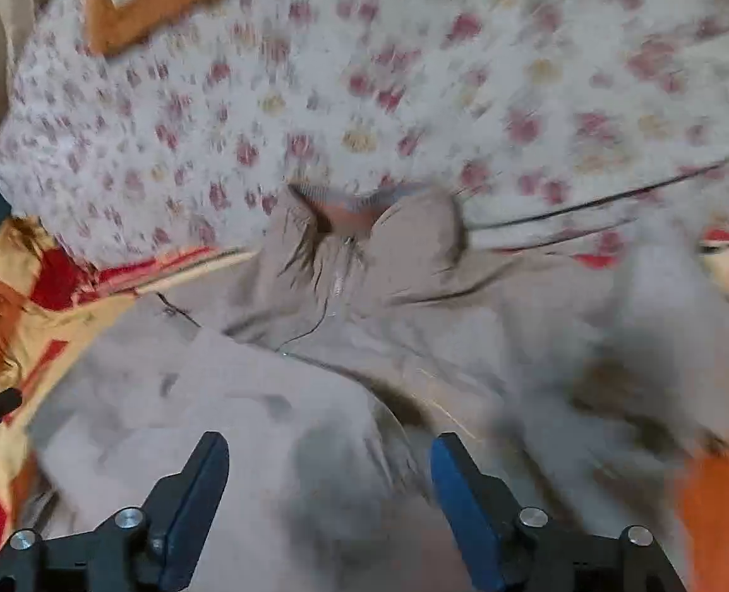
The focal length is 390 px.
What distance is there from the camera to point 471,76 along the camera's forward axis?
11.08 inches

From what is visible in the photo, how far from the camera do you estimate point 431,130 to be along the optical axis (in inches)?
11.87

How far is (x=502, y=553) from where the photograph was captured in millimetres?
65

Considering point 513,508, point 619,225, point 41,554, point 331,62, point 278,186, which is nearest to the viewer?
point 41,554

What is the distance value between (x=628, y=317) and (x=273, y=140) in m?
0.33

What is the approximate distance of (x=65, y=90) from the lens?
420 millimetres

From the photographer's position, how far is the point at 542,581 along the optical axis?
53 mm

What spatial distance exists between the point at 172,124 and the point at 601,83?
0.45 meters

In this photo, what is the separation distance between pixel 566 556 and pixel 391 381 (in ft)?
0.48

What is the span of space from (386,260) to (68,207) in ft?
1.81

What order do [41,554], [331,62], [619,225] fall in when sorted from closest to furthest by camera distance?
[41,554] < [619,225] < [331,62]

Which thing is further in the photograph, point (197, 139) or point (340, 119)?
point (197, 139)

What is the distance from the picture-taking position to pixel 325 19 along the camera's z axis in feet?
0.99

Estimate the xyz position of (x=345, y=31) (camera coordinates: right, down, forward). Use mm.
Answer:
(-10, -248, 303)

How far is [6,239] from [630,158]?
86.7cm

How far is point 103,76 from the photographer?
15.60 inches

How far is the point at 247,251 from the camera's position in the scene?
1.314 feet

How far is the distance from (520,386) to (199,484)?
0.16m

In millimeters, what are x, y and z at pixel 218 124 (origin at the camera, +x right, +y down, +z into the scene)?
(-151, -189, 369)

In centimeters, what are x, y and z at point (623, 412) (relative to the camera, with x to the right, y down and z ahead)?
(10.6, 4.2, 12.6)

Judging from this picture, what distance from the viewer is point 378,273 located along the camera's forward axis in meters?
0.29

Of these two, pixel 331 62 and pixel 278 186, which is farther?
pixel 278 186
